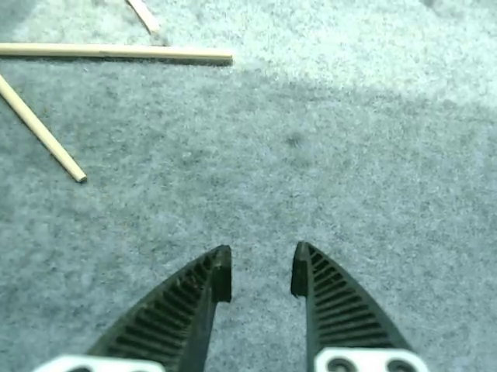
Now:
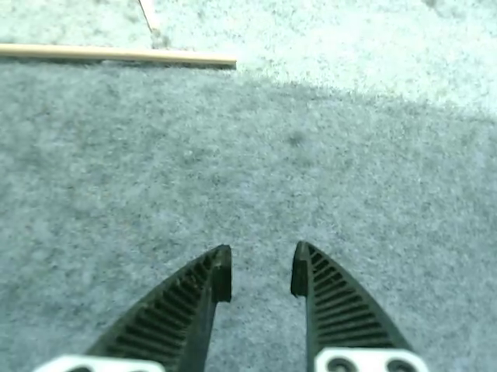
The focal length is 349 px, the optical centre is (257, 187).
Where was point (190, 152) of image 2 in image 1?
[189, 153]
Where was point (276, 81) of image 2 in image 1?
[275, 82]
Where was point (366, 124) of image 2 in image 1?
[365, 124]
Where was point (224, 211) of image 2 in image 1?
[223, 212]
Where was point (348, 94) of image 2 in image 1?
[346, 94]
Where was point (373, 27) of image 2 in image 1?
[371, 27]
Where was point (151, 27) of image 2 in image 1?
[150, 29]
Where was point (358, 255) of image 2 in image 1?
[357, 255]
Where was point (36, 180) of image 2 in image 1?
[36, 182]
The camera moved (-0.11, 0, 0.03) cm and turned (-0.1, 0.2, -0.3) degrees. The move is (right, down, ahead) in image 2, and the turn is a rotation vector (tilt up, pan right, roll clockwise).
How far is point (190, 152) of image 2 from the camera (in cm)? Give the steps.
Match in image 1: (189, 153)
Lens distortion: small
Corrected for the turn = (189, 153) rotated by (0.1, -0.2, 0.3) degrees = (188, 152)
Shift in x = 188 - 190 = -2 px, too small to triangulate
Estimated depth: about 17.9 cm
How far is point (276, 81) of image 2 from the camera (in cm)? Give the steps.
Match in image 1: (275, 82)
Lens distortion: small
Corrected for the turn = (275, 82) rotated by (0.1, -0.2, 0.3) degrees = (274, 81)
Shift in x = 274 - 276 = -2 px, too small to triangulate
Estimated depth: about 20.2 cm
